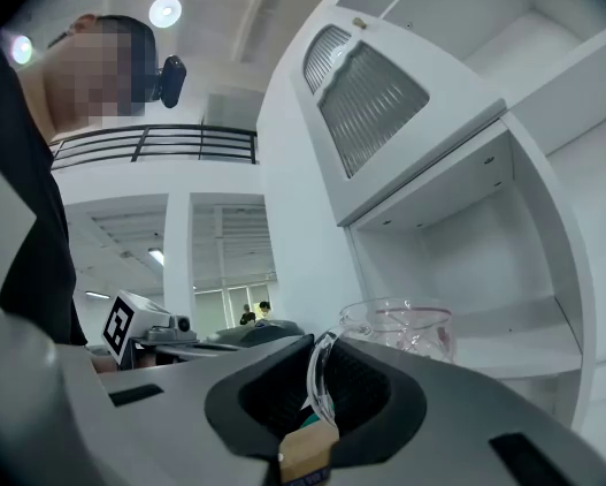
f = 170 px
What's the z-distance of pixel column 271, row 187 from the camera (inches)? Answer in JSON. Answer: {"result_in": 64.2}
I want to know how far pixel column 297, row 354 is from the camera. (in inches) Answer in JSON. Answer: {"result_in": 3.5}
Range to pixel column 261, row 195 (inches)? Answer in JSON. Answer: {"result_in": 74.5}
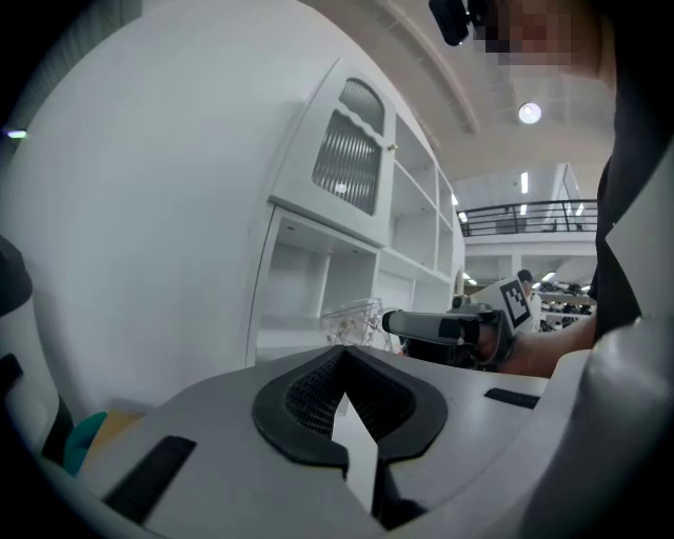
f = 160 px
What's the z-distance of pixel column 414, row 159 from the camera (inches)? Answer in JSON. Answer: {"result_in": 28.2}
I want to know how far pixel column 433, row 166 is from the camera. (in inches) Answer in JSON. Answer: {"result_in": 28.1}
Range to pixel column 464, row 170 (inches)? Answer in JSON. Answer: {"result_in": 109.9}
